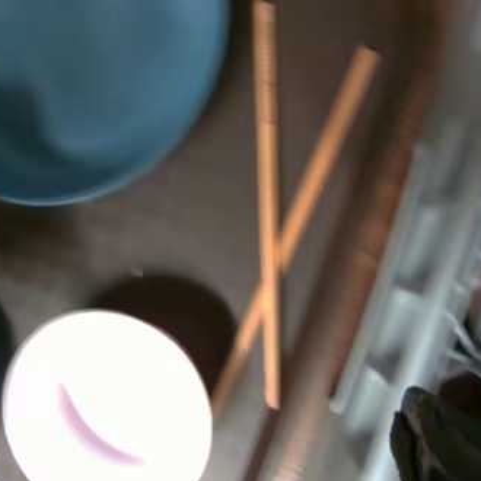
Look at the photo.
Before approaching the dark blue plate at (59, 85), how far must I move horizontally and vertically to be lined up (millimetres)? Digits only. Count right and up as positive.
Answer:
[-85, 46]
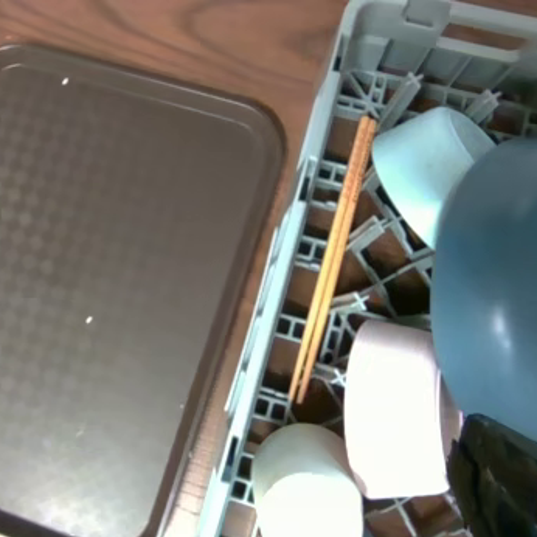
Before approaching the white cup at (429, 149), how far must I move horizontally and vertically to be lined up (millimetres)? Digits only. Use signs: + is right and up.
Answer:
[147, 12]
